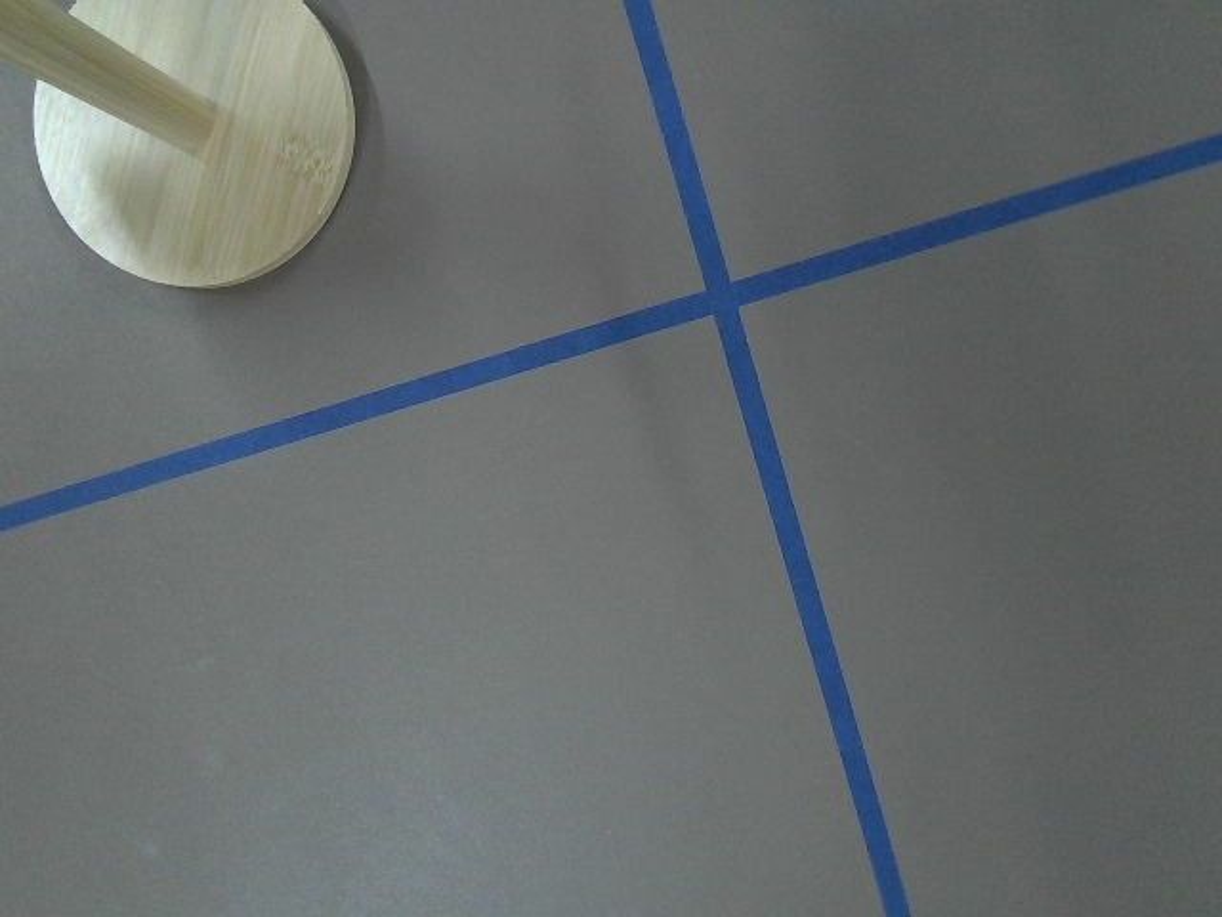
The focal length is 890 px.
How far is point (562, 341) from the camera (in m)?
0.357
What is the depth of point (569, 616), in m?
0.367
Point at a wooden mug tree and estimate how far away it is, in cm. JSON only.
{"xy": [197, 119], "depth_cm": 33.5}
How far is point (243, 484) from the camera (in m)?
0.371
